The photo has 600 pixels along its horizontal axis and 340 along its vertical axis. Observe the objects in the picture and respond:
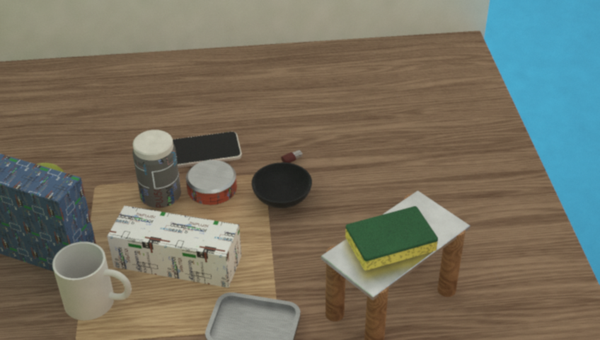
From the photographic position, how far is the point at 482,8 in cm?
186.8

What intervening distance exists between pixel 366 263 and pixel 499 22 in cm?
217.6

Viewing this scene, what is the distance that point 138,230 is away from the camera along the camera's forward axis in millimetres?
1359

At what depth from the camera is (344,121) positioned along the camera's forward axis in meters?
1.673

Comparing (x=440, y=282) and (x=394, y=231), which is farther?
(x=440, y=282)

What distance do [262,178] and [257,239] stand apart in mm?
127

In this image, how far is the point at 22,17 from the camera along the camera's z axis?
5.818 feet

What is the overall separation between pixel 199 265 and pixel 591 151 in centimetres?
165.6

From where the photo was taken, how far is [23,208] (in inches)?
51.74

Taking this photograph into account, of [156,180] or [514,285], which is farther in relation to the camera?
[156,180]

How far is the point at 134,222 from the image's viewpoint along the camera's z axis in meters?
1.372

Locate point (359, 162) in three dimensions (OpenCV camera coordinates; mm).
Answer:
(105, -13, 1584)

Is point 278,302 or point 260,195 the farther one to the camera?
point 260,195

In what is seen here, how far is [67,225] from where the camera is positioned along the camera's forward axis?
1308 mm

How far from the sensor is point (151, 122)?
1.677m

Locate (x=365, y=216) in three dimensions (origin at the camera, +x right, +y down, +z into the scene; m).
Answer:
(0.109, 0.077, 1.480)

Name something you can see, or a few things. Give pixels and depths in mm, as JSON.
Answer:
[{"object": "plug", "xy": [291, 156], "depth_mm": 1579}, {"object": "phone", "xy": [207, 149], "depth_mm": 1603}]

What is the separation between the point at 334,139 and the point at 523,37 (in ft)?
5.536
